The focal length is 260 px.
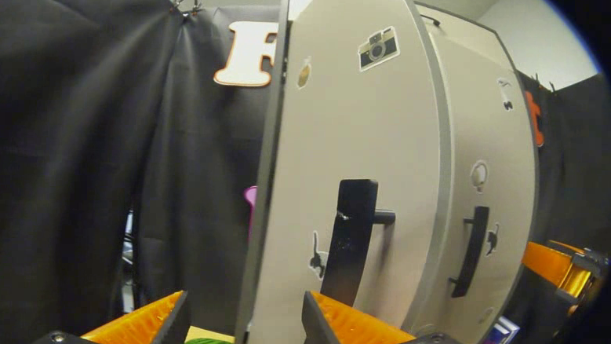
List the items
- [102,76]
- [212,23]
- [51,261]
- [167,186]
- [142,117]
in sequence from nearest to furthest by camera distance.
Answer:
[51,261]
[102,76]
[142,117]
[167,186]
[212,23]

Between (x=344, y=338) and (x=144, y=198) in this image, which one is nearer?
(x=344, y=338)

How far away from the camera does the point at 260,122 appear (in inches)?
26.84

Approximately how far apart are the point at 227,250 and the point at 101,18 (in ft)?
2.651

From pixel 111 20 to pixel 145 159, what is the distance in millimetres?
475

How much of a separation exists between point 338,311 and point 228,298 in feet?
2.279

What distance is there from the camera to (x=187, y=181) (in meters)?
0.676

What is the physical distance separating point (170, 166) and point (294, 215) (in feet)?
1.778

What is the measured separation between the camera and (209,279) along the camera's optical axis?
25.99 inches

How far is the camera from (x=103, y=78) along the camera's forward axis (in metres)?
0.408

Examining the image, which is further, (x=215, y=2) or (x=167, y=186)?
(x=215, y=2)

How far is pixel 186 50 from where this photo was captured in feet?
2.356

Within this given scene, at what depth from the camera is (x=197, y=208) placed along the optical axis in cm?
67.1

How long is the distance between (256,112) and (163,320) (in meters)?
0.660

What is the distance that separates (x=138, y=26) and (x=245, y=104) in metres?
0.432

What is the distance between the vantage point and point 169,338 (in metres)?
0.074

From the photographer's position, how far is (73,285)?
0.328m

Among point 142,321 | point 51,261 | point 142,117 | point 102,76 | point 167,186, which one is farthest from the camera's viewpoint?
point 167,186

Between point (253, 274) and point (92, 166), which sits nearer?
point (253, 274)

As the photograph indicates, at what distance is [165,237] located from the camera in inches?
24.97

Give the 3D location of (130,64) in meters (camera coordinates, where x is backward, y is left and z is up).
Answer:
(-0.492, 0.441, 0.341)

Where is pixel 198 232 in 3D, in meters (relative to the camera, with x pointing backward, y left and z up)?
(-0.667, 0.308, -0.201)

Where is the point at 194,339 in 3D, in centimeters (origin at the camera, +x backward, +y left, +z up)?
(-50.8, 28.1, -54.1)
